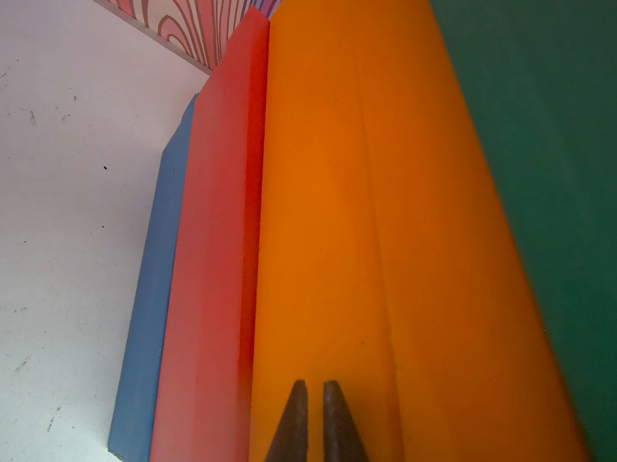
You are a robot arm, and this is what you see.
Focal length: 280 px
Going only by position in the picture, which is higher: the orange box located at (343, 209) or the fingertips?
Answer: the orange box located at (343, 209)
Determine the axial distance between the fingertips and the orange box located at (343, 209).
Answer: 46 millimetres
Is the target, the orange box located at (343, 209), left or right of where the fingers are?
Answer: right
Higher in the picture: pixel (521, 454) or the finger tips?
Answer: the finger tips
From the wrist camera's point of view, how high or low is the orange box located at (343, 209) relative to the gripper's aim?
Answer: 46 millimetres up
